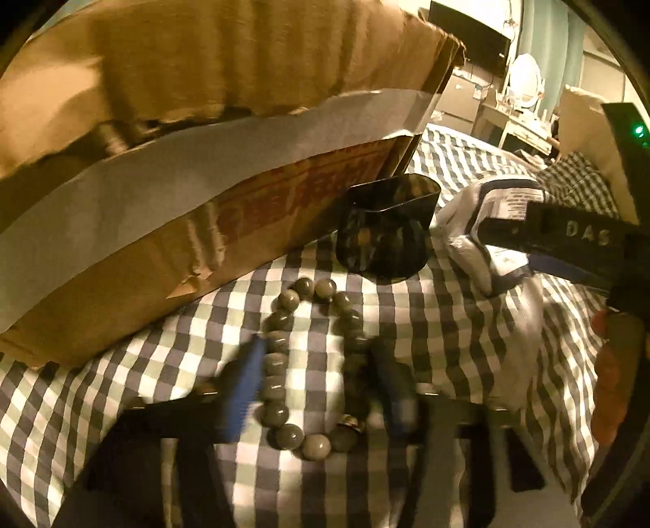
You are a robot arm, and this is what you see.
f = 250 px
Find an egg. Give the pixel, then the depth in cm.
not in view
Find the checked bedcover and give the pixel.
(467, 333)
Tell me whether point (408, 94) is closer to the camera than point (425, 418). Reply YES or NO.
NO
